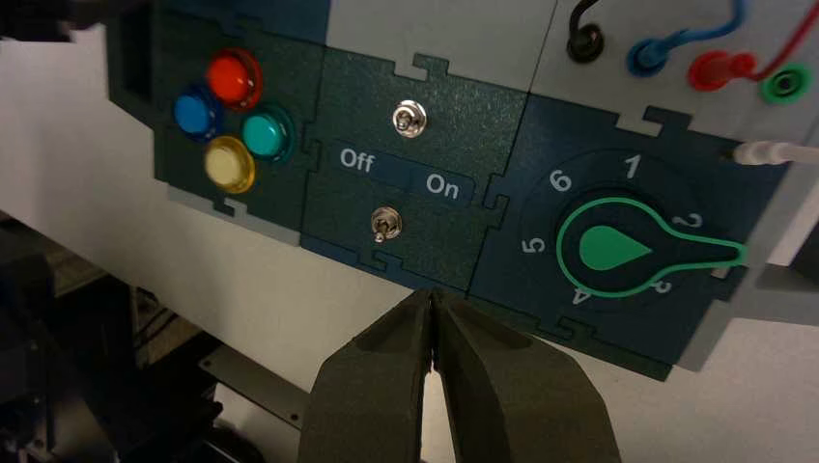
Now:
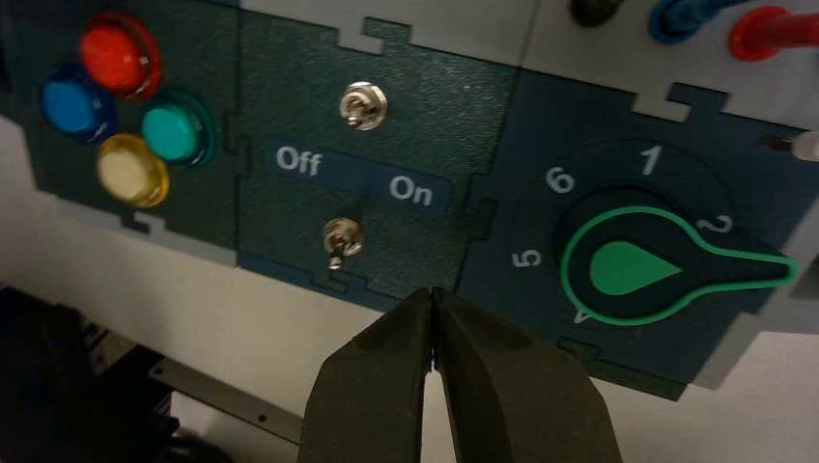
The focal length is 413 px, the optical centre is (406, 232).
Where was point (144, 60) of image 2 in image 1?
[250, 82]
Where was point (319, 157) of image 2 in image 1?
[372, 158]
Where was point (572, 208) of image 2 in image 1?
[570, 204]
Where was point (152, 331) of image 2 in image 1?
[212, 316]
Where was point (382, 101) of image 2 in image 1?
[424, 115]
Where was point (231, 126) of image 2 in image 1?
[308, 132]
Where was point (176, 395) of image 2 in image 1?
[220, 387]
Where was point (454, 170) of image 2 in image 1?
[477, 170]
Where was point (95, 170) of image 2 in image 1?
[202, 162]
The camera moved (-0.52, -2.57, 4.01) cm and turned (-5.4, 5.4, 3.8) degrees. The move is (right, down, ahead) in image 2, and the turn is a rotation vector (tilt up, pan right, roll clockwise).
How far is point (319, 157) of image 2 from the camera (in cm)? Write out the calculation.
In image 1: (372, 158)
Lens distortion: small
With the camera's turn undone = (372, 158) rotated by (5.4, -5.4, -3.8) degrees = (325, 120)
Parallax in y = 120 - 157 = -37 px
Pixels from centre = 120 - 232 = -112 px
Depth = (focal length * move down - pixels from centre * move ahead) / parallax = (413 * (-2.57) - (-112) * 4.01) / (-37) = (-1061.41 - (-449.12)) / (-37) = -612.29 / (-37) = 16.5 cm
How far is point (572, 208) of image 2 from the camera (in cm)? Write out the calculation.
In image 1: (570, 204)
Lens distortion: small
With the camera's turn undone = (570, 204) rotated by (5.4, -5.4, -3.8) degrees = (525, 157)
Parallax in y = 157 - 208 = -51 px
Pixels from centre = 157 - 232 = -75 px
Depth = (focal length * move down - pixels from centre * move ahead) / parallax = (413 * (-2.57) - (-75) * 4.01) / (-51) = (-1061.41 - (-300.75)) / (-51) = -760.66 / (-51) = 14.9 cm
